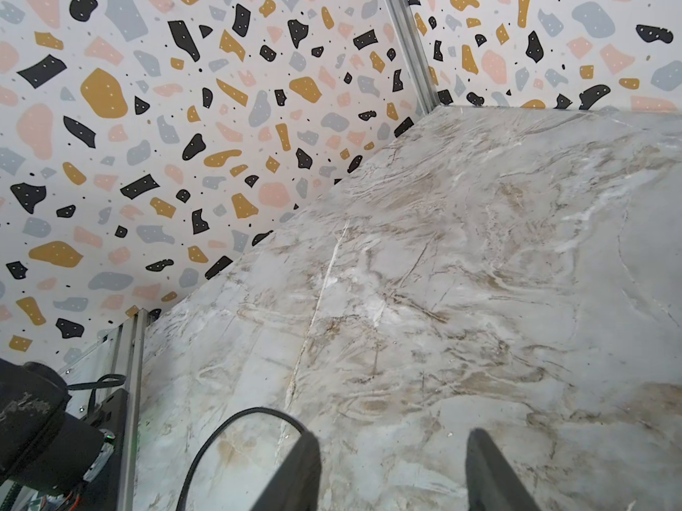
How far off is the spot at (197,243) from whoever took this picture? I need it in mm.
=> 724
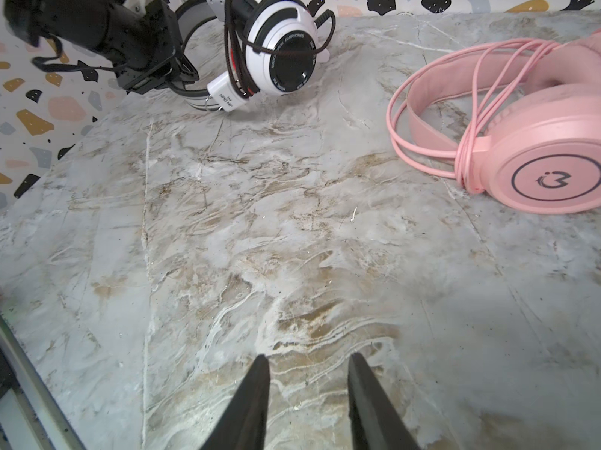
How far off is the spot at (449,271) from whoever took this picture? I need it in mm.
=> 226
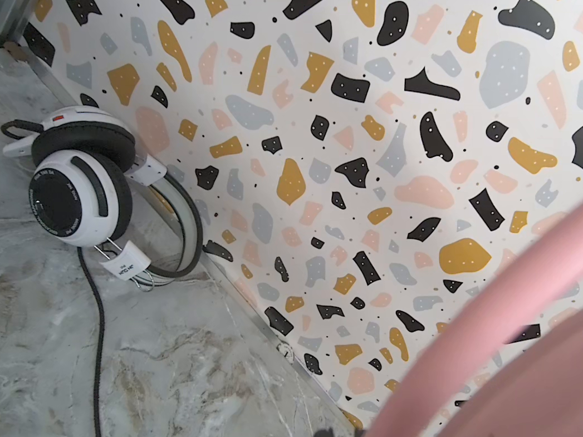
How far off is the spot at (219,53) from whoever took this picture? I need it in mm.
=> 486
